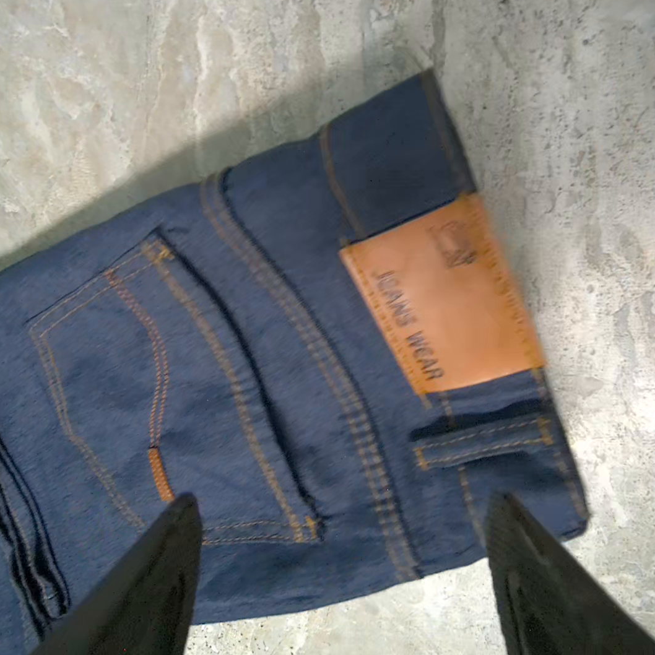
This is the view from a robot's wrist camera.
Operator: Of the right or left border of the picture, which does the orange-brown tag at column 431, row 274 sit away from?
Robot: Left.
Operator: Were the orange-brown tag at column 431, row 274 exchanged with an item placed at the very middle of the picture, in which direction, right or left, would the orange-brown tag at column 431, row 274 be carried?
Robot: Left.
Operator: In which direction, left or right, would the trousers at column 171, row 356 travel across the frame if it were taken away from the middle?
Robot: Left.
